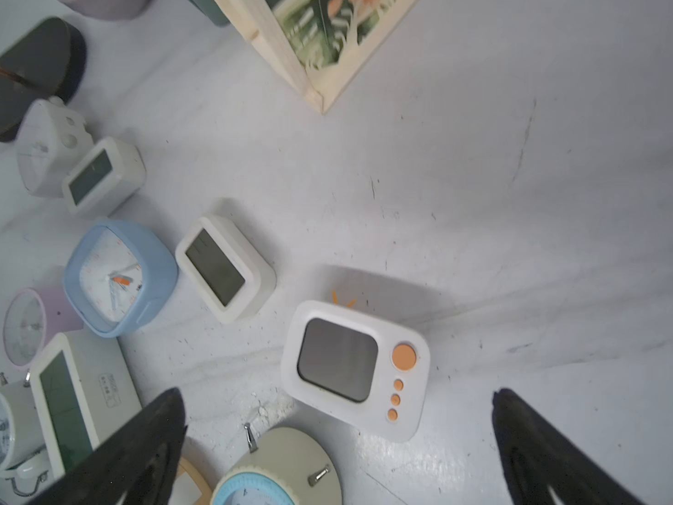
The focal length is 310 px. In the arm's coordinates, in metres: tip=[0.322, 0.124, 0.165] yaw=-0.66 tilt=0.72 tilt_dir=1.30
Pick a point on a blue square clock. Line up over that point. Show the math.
Blue square clock: at (121, 277)
Going straight down, the gripper lands at: (396, 347)
Offset right in the picture ≈ -0.257 m
Offset up in the picture ≈ 0.045 m
Picture right, in the arm's axes = (cos(yaw), sin(yaw)) = (cos(-0.66), sin(-0.66)) = (0.790, -0.613)
Picture up, in the arm's axes = (-sin(yaw), cos(yaw)) = (0.613, 0.790)
Move = offset right × picture right + offset up × picture up = -0.257 × (0.790, -0.613) + 0.045 × (0.613, 0.790) = (-0.175, 0.193) m
Target = tip + move = (0.322, 0.124) + (-0.175, 0.193) = (0.147, 0.317) m
Distance to move = √((-0.175)² + 0.193²) = 0.261 m
Lined up before moving (within 0.02 m)? 0.261 ≥ 0.02, so no
